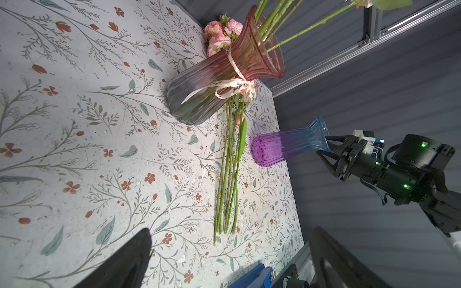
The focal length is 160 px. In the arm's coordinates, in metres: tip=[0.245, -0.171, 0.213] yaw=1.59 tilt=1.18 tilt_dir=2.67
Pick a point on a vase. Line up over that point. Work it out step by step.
Vase: pixel (258, 64)
Where the gripper would land: (111, 238)
Error right in the image ≈ 0.060 m
Error up in the image ≈ 0.198 m
Image right, in the arm's axes = (cos(yaw), sin(yaw)) = (cos(1.59), sin(1.59)) = (-0.019, 1.000)
Image up, in the arm's axes = (-sin(yaw), cos(yaw)) = (-1.000, -0.019)
Move = error right × image right + error up × image up = 0.060 × (-0.019, 1.000) + 0.198 × (-1.000, -0.019) = (-0.199, 0.056) m
Goal = tip + move = (0.245, -0.171) + (-0.199, 0.056) = (0.046, -0.115) m
Distance to move = √((-0.199)² + 0.056²) = 0.207 m
Lined up to begin with (within 0.02 m)? 0.207 ≥ 0.02, so no
